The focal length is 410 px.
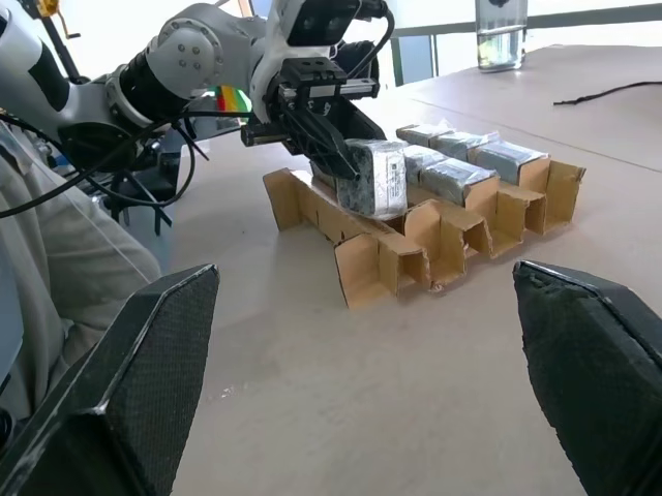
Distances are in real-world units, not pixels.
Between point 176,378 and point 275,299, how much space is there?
198 millimetres

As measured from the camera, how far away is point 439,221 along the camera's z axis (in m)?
0.25

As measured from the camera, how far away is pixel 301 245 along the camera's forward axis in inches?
12.82

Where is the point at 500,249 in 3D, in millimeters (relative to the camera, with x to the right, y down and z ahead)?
(107, 2, 251)

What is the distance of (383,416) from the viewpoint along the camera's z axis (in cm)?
17.9

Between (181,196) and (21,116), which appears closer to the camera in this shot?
(21,116)

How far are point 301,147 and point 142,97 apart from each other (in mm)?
166

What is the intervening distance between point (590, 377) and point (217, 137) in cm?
70.8

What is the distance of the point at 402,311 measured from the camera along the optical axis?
9.24 inches

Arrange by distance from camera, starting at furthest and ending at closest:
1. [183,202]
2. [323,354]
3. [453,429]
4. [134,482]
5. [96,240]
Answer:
[96,240] → [183,202] → [323,354] → [453,429] → [134,482]

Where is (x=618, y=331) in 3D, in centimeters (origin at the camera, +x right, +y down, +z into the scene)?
(4.7, 1.4, 6.5)

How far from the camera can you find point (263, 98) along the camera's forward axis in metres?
0.29

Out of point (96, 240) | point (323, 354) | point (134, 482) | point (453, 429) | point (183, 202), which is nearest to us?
point (134, 482)

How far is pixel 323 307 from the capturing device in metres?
0.25

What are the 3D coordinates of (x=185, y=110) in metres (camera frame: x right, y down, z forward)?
(-0.126, -0.122, 0.366)

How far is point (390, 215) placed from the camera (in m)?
0.24

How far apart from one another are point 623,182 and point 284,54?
260 millimetres

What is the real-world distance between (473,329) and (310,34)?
209 mm

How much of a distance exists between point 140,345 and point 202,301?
0.03m

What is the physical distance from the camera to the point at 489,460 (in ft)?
0.50

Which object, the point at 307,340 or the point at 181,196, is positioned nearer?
the point at 307,340

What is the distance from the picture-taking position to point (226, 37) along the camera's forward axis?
0.31 m

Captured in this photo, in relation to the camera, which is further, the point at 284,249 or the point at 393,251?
the point at 284,249
